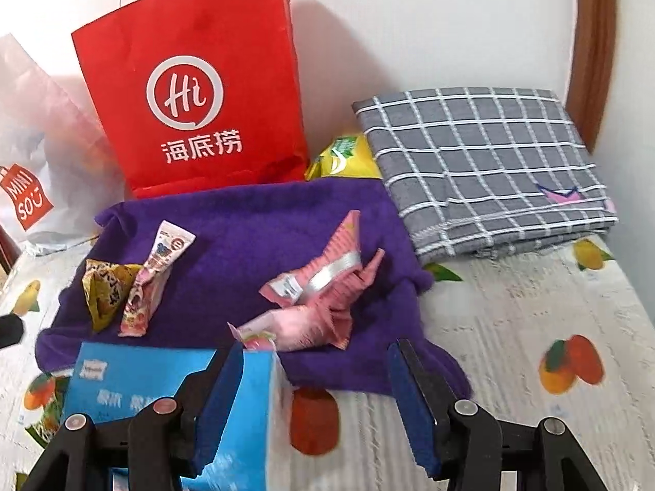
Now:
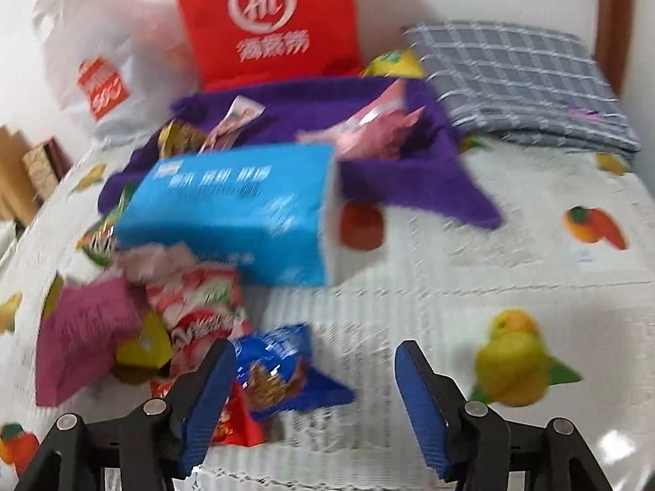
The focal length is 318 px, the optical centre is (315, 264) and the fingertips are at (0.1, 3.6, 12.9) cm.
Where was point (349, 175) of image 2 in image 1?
[296, 371]
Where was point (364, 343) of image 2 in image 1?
out of view
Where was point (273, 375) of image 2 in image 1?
out of view
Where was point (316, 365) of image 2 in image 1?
out of view
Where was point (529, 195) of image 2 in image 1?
[502, 343]
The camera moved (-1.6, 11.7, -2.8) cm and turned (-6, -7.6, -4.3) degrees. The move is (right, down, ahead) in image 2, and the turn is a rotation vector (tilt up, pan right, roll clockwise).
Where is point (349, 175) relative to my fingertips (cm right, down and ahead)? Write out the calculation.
Match in image 1: (296, 371)
Lens distortion: small
Corrected for the turn = (296, 371) rotated by (6, 7.6, 4.3) degrees = (332, 335)
Disparity in y = 335 - 175 = 160 px
Pixels from centre = 335 - 264 = 71 px
Depth = (focal length · move down - pixels from centre · move ahead) / disparity = (318 · 11.7 - 71 · (-2.8)) / 160 = (3720.6 - (-198.8)) / 160 = 3919.4 / 160 = 24.5 cm
Right of the camera = (x - centre x) · depth / focal length = (349 - 315) · 24.5 / 318 = 2.6 cm
Down from the camera = (y - centre y) · depth / focal length = (175 - 264) · 24.5 / 318 = -6.9 cm
Offset = (right, down, depth) - fingertips = (2.6, -6.9, 24.5) - (0.1, 3.6, 12.9) = (2.5, -10.5, 11.6) cm
Between the fingers? no
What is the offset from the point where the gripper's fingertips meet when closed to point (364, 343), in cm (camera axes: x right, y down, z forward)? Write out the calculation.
Match in image 1: out of view, so can't triangulate
Depth ≈ 17.9 cm
Right of the camera ≈ 2.8 cm
Down from the camera ≈ 4.6 cm
Offset = (right, down, depth) - fingertips = (2.8, 4.6, 17.9) - (0.1, 3.6, 12.9) = (2.7, 1.0, 5.0) cm
Between the fingers? no
